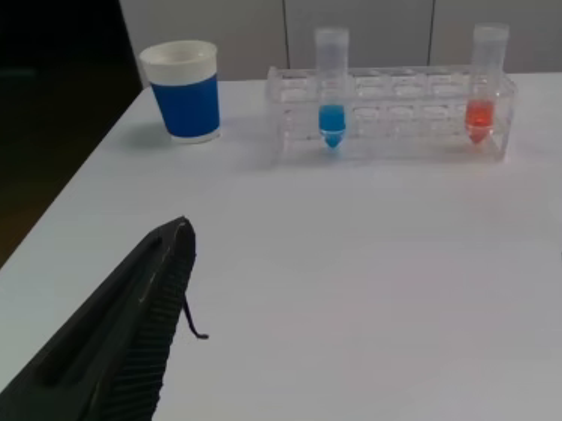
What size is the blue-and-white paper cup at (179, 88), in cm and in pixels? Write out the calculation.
Real size: about 10.7 cm
Opposite edges: (177, 41), (182, 141)
Size in pixels = sqrt((182 - 177)^2 + (141 - 41)^2) = 100 px
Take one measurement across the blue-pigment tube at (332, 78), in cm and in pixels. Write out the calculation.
Real size: about 11.0 cm
Opposite edges: (332, 29), (332, 148)
Size in pixels = 148 - 29 = 119 px
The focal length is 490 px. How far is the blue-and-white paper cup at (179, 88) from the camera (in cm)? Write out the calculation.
Distance from the camera = focal length * real size / size in pixels = 490 * 10.7 / 100 = 52.4 cm
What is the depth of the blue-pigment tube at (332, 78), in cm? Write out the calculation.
Distance from the camera = focal length * real size / size in pixels = 490 * 11.0 / 119 = 45.3 cm
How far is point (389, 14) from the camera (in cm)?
130.8
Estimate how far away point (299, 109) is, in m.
0.47
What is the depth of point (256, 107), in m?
0.60
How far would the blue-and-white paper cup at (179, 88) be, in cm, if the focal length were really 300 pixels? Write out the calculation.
Distance from the camera = focal length * real size / size in pixels = 300 * 10.7 / 100 = 32.1 cm
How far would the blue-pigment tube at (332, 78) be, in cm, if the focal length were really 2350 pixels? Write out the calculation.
Distance from the camera = focal length * real size / size in pixels = 2350 * 11.0 / 119 = 217.2 cm
